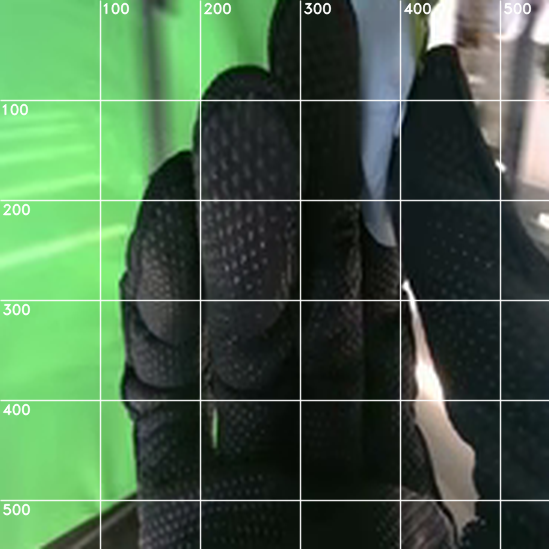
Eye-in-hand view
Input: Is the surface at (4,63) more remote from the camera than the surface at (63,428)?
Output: No
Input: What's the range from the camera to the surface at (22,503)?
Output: ~1150mm
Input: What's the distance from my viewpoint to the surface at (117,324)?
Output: ~1245mm
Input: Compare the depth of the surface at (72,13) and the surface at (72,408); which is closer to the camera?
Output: The surface at (72,13)
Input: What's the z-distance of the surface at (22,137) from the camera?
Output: ~964mm
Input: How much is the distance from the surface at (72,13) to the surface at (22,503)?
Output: ~907mm
